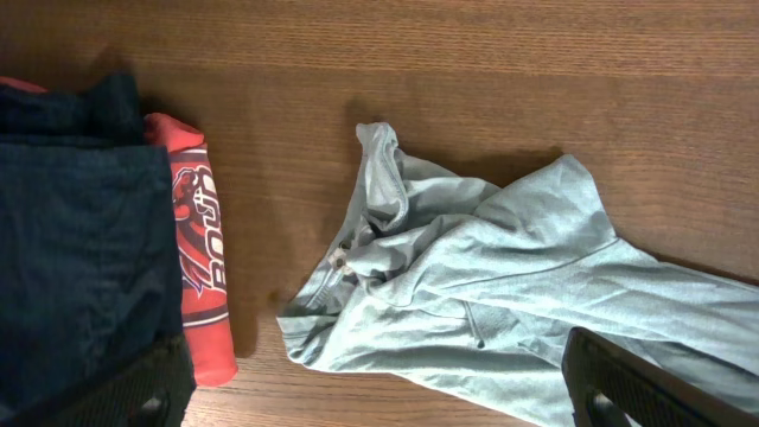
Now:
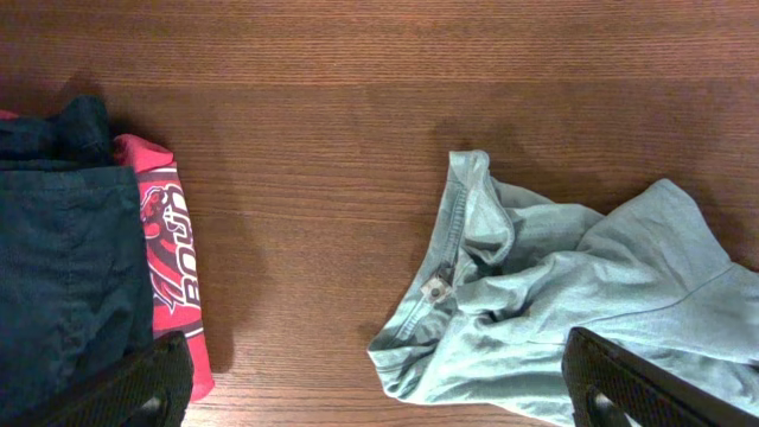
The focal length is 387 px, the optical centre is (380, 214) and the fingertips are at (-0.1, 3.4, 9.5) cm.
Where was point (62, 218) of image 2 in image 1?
[95, 197]
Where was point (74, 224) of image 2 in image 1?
[106, 204]
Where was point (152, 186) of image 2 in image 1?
[183, 167]
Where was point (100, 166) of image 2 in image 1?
[132, 145]
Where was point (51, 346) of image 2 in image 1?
[82, 327]
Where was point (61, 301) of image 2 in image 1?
[92, 282]
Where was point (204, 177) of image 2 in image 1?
[234, 160]
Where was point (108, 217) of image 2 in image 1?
[140, 198]
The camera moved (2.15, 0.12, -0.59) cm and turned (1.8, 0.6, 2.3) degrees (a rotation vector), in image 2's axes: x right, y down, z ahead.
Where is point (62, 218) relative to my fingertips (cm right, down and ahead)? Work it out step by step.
Match in image 1: (95, 197)
Lens distortion: small
Without the rotation = (95, 197) rotated by (-1.8, -0.6, -2.3) degrees = (89, 221)
Parallax in x = 89 - 62 = 27 px
Pixels from centre = 89 - 380 = -291 px
Depth = (focal length * move right - pixels from centre * move ahead) / parallax = (387 * 2.15 - (-291) * (-0.59)) / 27 = (832.05 - 171.69) / 27 = 660.36 / 27 = 24.5 cm
Right of the camera: about -20.5 cm
Down from the camera: about 0.3 cm
From the fingertips = (right, down, depth) - fingertips = (-20.5, 0.3, 24.5) - (-0.1, 3.4, 9.5) = (-20.4, -3.1, 15.0) cm
Between the fingers? no
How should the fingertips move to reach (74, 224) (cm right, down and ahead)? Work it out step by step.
Match in image 1: (106, 204)
Lens distortion: small
Without the rotation = (106, 204) rotated by (-1.8, -0.6, -2.3) degrees = (100, 227)
Parallax in x = 100 - 74 = 26 px
Pixels from centre = 100 - 380 = -280 px
Depth = (focal length * move right - pixels from centre * move ahead) / parallax = (387 * 2.15 - (-280) * (-0.59)) / 26 = (832.05 - 165.2) / 26 = 666.85 / 26 = 25.6 cm
Right of the camera: about -20.6 cm
Down from the camera: about 0.7 cm
From the fingertips = (right, down, depth) - fingertips = (-20.6, 0.7, 25.6) - (-0.1, 3.4, 9.5) = (-20.5, -2.7, 16.1) cm
Between the fingers? no
